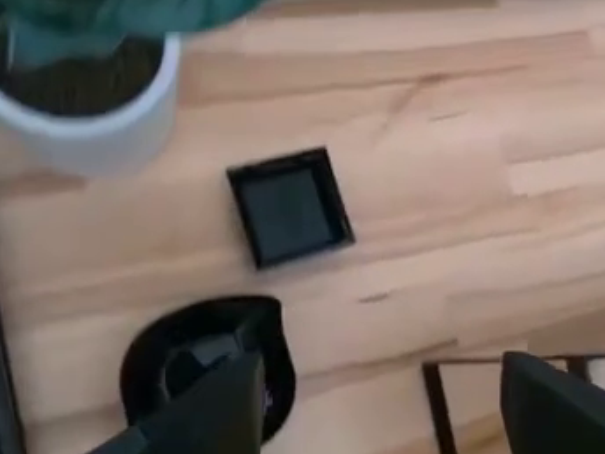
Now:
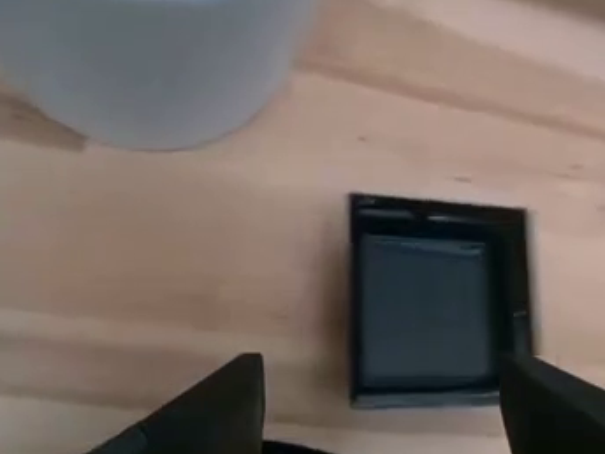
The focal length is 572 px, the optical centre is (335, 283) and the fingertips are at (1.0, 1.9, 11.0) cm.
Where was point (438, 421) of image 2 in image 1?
[306, 268]
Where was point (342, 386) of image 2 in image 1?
[251, 265]
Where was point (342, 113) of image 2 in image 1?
[211, 124]
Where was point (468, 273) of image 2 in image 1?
[304, 186]
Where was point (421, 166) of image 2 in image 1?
[264, 138]
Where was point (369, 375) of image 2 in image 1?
[263, 255]
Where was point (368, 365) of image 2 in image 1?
[262, 252]
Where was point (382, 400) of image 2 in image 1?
[274, 266]
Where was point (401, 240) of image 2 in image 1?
[262, 181]
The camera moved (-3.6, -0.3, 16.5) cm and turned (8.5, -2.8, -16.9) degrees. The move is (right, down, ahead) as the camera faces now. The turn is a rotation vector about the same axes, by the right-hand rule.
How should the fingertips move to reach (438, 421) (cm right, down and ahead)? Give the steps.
In image 1: (306, 268)
Lens distortion: small
Without the rotation = (306, 268) rotated by (-8.5, 2.8, 16.9) degrees = (327, 348)
Shift in x = 327 - 438 = -111 px
Pixels from centre = 327 - 335 = -8 px
Depth = (focal length * move right - pixels from centre * move ahead) / shift = (572 * (-3.6) - (-8) * 16.5) / (-111) = (-2059.2 - (-132)) / (-111) = -1927.2 / (-111) = 17.4 cm
Right of the camera = (x - centre x) * depth / focal length = (438 - 335) * 17.4 / 572 = 3.1 cm
Down from the camera = (y - centre y) * depth / focal length = (421 - 283) * 17.4 / 572 = 4.2 cm
Offset = (right, down, depth) - fingertips = (3.1, 4.2, 17.4) - (1.0, 1.9, 11.0) = (2.1, 2.3, 6.4) cm
Between the fingers? no
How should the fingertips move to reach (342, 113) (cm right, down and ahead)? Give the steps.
In image 1: (211, 124)
Lens distortion: small
Without the rotation = (211, 124) rotated by (-8.5, 2.8, 16.9) degrees = (280, 188)
Shift in y = 188 - 113 = 75 px
Pixels from centre = 188 - 283 = -95 px
Depth = (focal length * move down - pixels from centre * move ahead) / shift = (572 * (-0.3) - (-95) * 16.5) / 75 = (-171.6 - (-1567.5)) / 75 = 1395.9 / 75 = 18.6 cm
Right of the camera = (x - centre x) * depth / focal length = (342 - 335) * 18.6 / 572 = 0.2 cm
Down from the camera = (y - centre y) * depth / focal length = (113 - 283) * 18.6 / 572 = -5.5 cm
Offset = (right, down, depth) - fingertips = (0.2, -5.5, 18.6) - (1.0, 1.9, 11.0) = (-0.8, -7.4, 7.6) cm
Between the fingers? no
